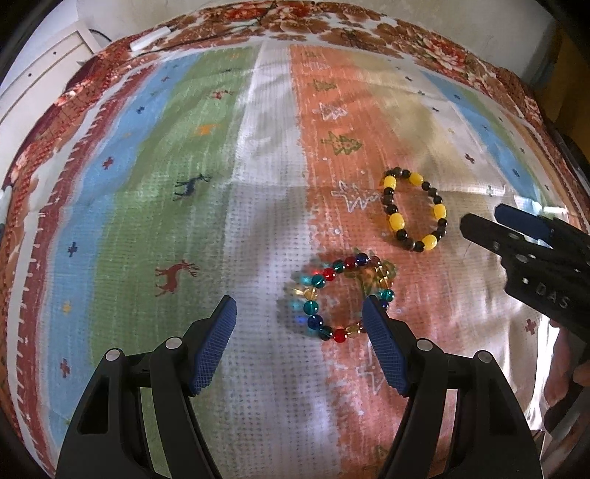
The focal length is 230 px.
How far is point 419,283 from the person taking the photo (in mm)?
156

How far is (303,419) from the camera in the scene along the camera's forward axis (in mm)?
109

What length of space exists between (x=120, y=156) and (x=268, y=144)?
0.179 m

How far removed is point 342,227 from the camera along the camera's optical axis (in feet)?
0.558

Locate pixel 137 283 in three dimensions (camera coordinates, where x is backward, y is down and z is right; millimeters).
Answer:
(-135, 30, -119)

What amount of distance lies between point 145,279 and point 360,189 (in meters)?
0.188

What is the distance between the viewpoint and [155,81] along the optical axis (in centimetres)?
27.0

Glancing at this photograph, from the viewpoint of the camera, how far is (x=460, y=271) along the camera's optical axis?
6.40 inches

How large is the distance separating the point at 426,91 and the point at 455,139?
15.3 centimetres

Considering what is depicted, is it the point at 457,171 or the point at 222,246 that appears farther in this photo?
the point at 457,171

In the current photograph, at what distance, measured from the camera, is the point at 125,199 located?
0.537ft

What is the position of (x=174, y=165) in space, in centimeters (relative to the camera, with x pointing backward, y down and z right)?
(-18.2, -7.3, -11.8)

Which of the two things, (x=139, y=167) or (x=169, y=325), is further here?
(x=139, y=167)

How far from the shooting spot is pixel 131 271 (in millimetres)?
138

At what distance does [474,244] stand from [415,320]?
107 millimetres

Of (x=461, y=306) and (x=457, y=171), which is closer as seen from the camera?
(x=461, y=306)

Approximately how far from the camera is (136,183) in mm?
172
